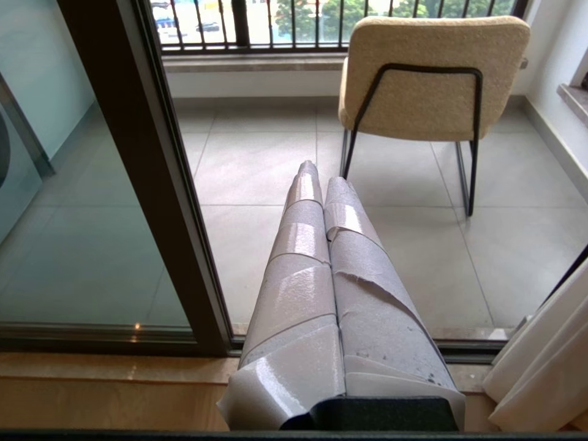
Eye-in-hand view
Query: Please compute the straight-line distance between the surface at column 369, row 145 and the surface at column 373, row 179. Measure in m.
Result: approx. 0.264 m
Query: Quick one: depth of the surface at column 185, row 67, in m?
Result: approx. 2.212 m
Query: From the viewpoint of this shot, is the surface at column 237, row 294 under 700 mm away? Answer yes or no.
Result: no
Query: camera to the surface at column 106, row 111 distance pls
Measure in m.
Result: approx. 0.639 m
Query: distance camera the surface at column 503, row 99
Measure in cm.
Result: approx. 128.6 cm
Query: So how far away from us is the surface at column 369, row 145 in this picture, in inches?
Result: approx. 80.7 in
